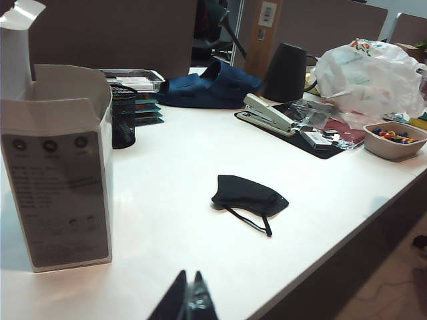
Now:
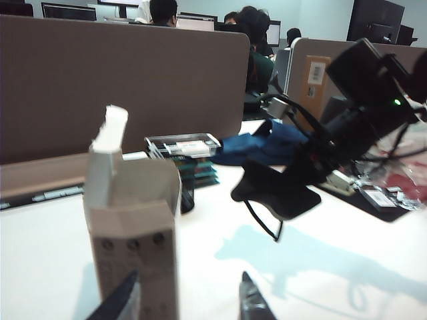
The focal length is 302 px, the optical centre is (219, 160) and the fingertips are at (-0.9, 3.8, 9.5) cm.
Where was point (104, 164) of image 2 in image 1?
[18, 46]
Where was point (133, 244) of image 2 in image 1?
[49, 144]
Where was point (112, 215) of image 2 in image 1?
[22, 107]
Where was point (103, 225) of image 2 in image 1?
[12, 119]
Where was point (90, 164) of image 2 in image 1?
out of view
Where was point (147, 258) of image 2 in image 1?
[68, 161]
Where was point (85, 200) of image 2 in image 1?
out of view
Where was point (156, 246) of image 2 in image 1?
[78, 149]
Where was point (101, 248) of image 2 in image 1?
[12, 148]
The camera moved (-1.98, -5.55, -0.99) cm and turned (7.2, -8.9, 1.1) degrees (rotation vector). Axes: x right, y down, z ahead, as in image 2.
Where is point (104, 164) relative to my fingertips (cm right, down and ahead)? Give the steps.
Match in image 1: (18, 46)
Lens distortion: small
Without the rotation = (18, 46) rotated by (-7.2, 8.9, -1.1) degrees = (84, 98)
Parallax in y = 98 - 164 = -66 px
Pixels from centre = 98 - 160 = -62 px
Depth = (focal length * move down - pixels from centre * move ahead) / parallax = (302 * (-5.55) - (-62) * (-0.99)) / (-66) = (-1676.1 - 61.38) / (-66) = -1737.48 / (-66) = 26.3 cm
Right of the camera: about -9.9 cm
Down from the camera: about 0.3 cm
Offset = (right, down, depth) - fingertips = (-9.9, 0.3, 26.3) - (-0.9, 3.8, 9.5) = (-9.0, -3.5, 16.8) cm
Would closing now pinch that exact spot? no
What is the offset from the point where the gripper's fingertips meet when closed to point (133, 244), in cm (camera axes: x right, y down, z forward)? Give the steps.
Match in image 1: (49, 144)
Lens distortion: small
Without the rotation = (49, 144) rotated by (-7.2, 8.9, -1.1) degrees = (106, 184)
Parallax in y = 184 - 244 = -60 px
Pixels from centre = 184 - 160 = 24 px
Depth = (focal length * move down - pixels from centre * move ahead) / parallax = (302 * (-5.55) - 24 * (-0.99)) / (-60) = (-1676.1 - (-23.76)) / (-60) = -1652.34 / (-60) = 27.5 cm
Right of the camera = (x - centre x) * depth / focal length = (133 - 219) * 27.5 / 302 = -7.8 cm
Down from the camera = (y - centre y) * depth / focal length = (244 - 160) * 27.5 / 302 = 7.6 cm
Offset = (right, down, depth) - fingertips = (-7.8, 7.6, 27.5) - (-0.9, 3.8, 9.5) = (-6.9, 3.8, 18.0) cm
Would closing now pinch that exact spot? no
